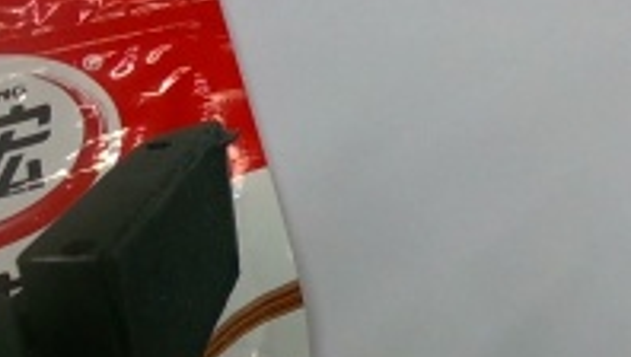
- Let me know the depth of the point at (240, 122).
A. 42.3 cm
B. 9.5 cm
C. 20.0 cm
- C
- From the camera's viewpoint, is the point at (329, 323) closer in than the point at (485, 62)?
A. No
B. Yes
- B
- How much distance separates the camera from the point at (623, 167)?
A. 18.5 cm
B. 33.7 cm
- A
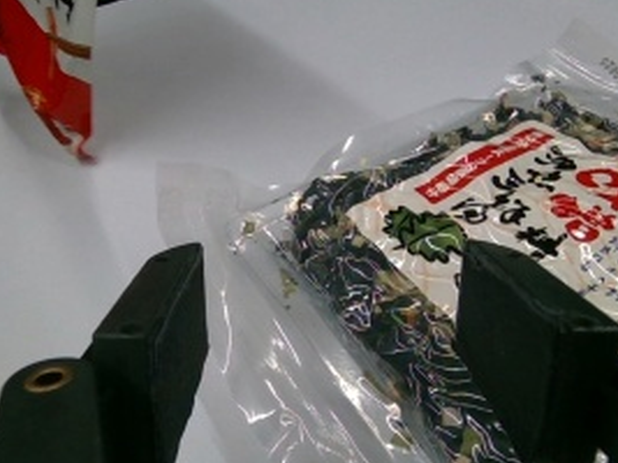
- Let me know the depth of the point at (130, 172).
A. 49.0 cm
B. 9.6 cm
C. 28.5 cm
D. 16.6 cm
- C
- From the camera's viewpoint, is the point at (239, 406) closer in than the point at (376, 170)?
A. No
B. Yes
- B
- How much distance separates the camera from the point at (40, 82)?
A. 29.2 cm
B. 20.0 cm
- A
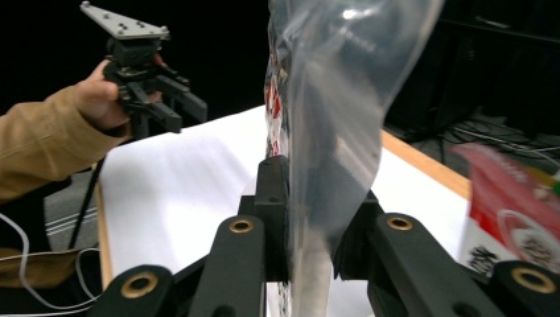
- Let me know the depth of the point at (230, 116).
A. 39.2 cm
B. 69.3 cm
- B
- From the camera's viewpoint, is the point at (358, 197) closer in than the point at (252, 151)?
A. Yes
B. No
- A
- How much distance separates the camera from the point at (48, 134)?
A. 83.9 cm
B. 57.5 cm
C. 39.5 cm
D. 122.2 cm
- C
